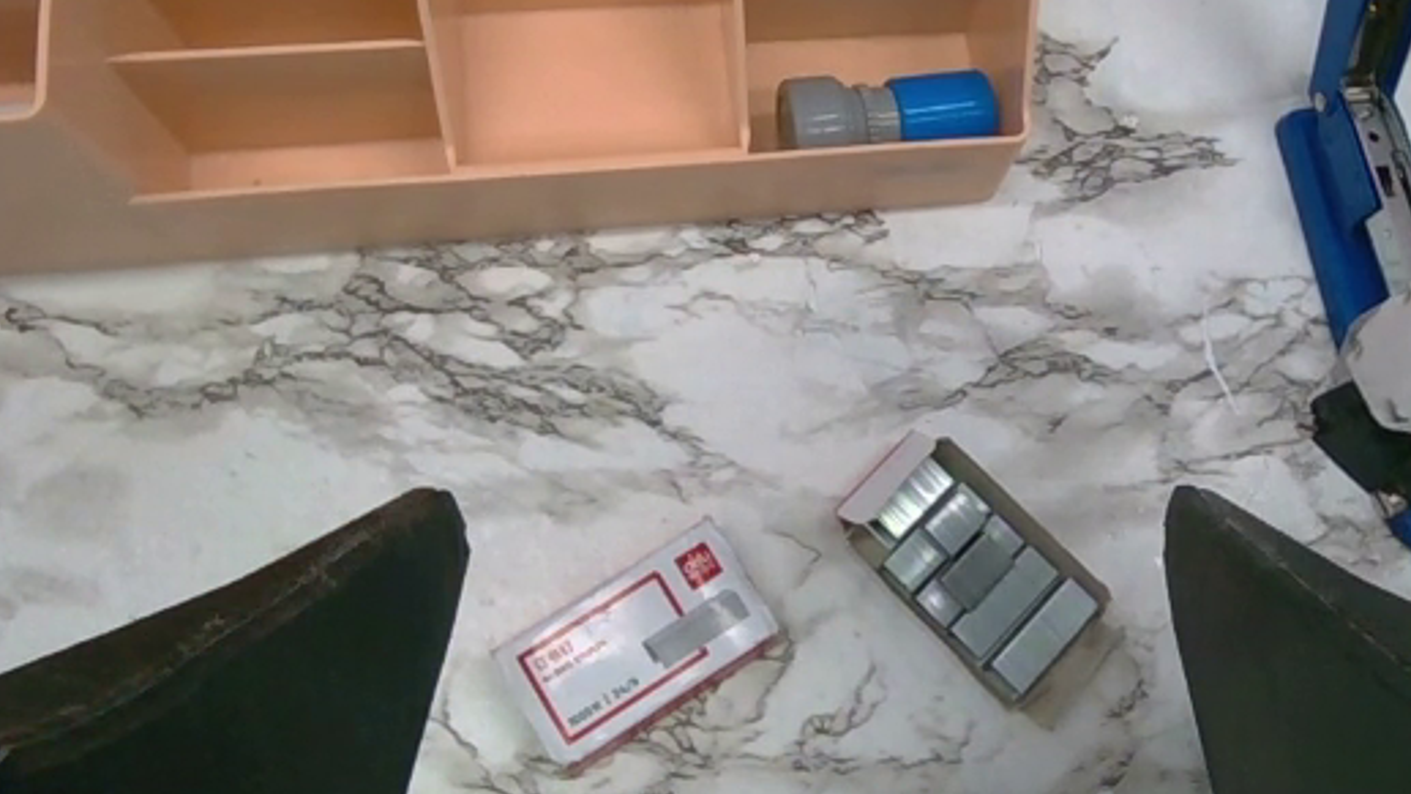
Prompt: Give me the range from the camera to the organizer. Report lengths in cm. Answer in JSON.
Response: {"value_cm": 33.0}

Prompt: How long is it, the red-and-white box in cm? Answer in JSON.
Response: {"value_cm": 6.7}

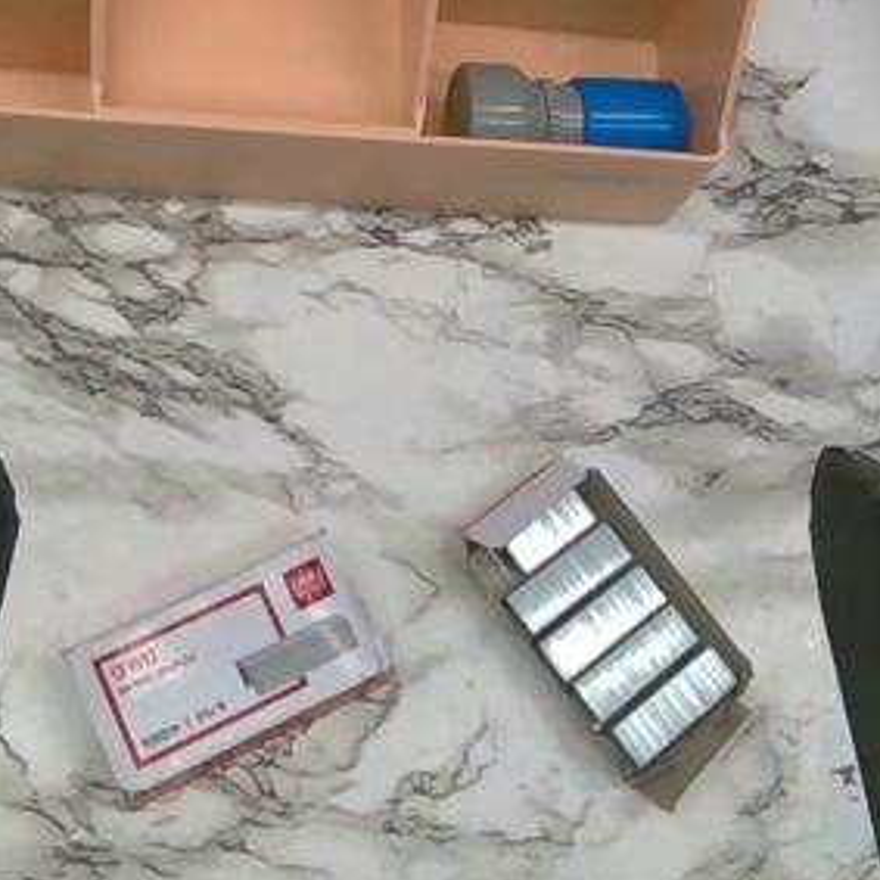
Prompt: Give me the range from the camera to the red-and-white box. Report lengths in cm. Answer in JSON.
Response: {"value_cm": 31.6}

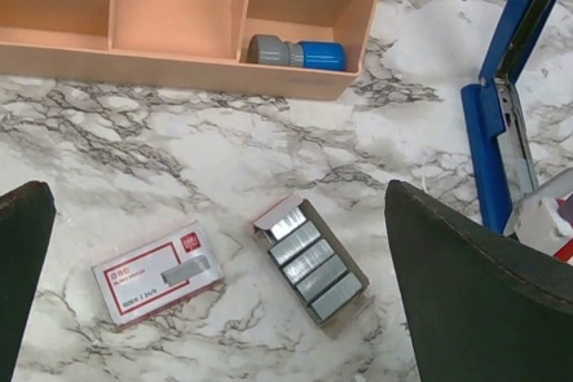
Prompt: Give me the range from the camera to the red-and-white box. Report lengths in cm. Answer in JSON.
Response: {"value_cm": 32.6}

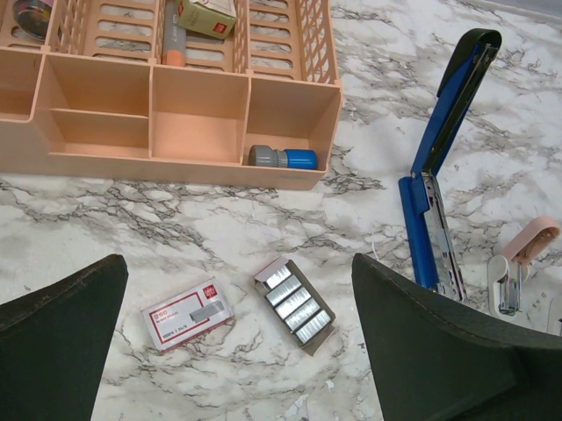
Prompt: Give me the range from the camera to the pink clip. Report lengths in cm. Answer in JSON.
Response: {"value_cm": 35.7}

